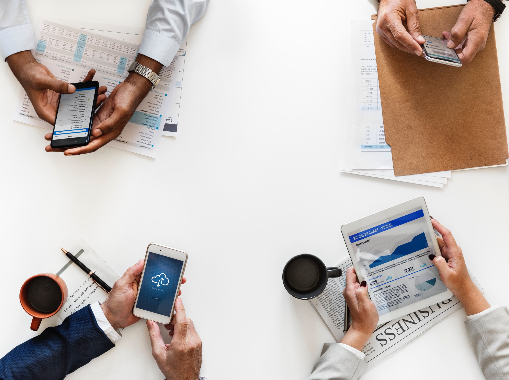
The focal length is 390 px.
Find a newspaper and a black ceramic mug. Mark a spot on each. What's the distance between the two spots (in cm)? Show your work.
Newspaper: at (387, 330), depth ≈ 75.3 cm
Black ceramic mug: at (307, 276), depth ≈ 73.1 cm
Offset across the image ≈ 19.2 cm
Depth offset = 75.3 - 73.1 = 2.2 cm
Total distance = √(offset across the image² + depth offset²) = √(19.2² + 2.2²) = 19.3 cm
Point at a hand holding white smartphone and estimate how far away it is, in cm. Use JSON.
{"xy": [160, 283], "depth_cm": 71.5}
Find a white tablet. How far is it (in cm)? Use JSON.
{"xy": [397, 258], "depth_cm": 71.4}
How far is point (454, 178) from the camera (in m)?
0.772
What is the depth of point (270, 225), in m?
0.763
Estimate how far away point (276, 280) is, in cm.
75.5
